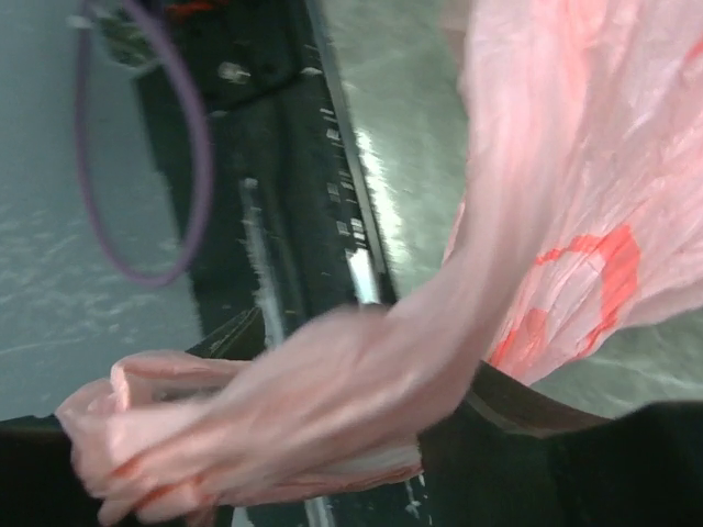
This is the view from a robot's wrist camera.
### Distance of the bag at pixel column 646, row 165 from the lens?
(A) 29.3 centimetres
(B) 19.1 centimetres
B

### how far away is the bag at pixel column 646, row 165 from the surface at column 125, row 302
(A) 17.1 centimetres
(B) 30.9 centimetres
B

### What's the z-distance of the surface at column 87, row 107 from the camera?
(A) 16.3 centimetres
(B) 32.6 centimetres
B

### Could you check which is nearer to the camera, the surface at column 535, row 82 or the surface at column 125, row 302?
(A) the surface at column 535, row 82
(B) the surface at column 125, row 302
A

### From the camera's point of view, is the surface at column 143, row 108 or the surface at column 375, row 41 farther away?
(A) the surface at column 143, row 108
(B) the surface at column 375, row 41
A

